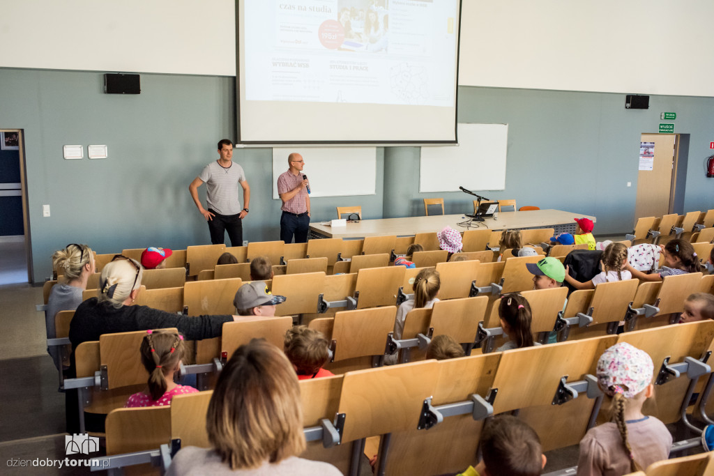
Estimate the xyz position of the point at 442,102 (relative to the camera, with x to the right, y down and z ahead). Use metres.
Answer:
(1.44, -2.28, 9.48)

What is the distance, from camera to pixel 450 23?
929 cm

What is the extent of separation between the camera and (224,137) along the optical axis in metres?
8.07

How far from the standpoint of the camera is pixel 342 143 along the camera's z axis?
874 centimetres

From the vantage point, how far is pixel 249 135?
8.07 metres

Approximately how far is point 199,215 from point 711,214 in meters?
7.98

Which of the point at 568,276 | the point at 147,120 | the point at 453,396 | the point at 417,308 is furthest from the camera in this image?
the point at 147,120

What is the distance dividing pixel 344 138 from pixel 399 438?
267 inches

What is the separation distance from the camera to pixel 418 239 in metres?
6.61

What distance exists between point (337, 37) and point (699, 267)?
5.80 metres

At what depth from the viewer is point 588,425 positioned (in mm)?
2910

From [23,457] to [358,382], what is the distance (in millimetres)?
2203

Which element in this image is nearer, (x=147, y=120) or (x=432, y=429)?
(x=432, y=429)

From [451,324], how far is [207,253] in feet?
9.79

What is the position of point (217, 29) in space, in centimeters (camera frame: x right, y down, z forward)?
(-191, -287, 774)

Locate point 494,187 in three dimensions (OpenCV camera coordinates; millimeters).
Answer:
(2577, -940, 10531)

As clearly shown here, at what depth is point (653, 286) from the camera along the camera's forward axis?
4137mm

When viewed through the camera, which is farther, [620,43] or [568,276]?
[620,43]

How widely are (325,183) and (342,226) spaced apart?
1.44 metres

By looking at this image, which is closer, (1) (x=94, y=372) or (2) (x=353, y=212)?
(1) (x=94, y=372)

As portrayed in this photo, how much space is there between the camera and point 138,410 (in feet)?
6.68

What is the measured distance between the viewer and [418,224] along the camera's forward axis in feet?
27.2

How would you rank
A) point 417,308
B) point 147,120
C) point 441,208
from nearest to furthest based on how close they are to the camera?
point 417,308, point 147,120, point 441,208
